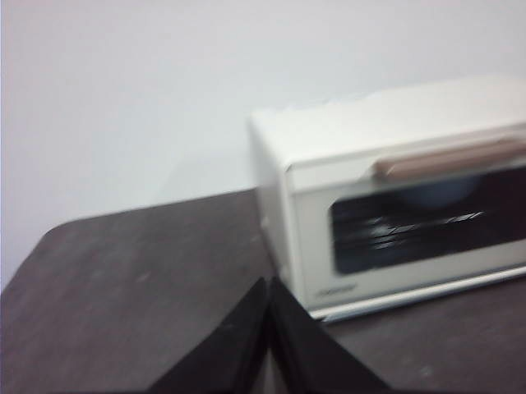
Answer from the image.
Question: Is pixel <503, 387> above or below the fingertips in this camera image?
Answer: below

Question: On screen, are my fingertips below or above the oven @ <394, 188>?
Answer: below

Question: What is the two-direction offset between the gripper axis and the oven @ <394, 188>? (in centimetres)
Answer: 11.3 centimetres right, then 4.0 centimetres down

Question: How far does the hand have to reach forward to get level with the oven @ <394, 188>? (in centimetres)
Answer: 21.6 centimetres

